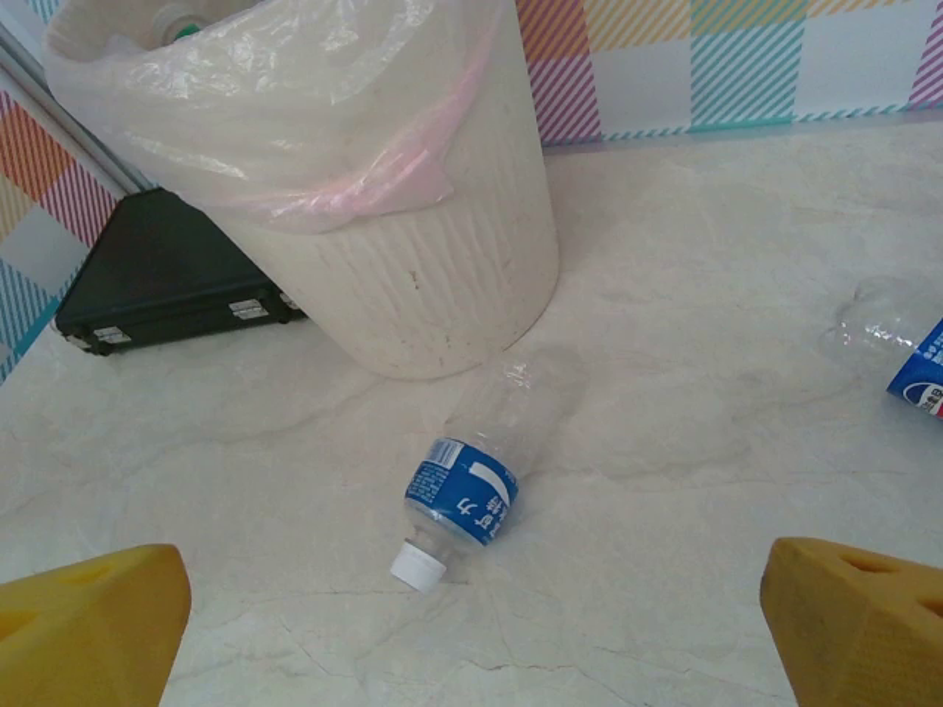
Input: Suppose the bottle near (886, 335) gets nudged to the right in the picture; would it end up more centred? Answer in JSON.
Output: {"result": "no"}
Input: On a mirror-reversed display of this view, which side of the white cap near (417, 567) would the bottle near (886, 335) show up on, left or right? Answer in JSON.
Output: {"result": "left"}
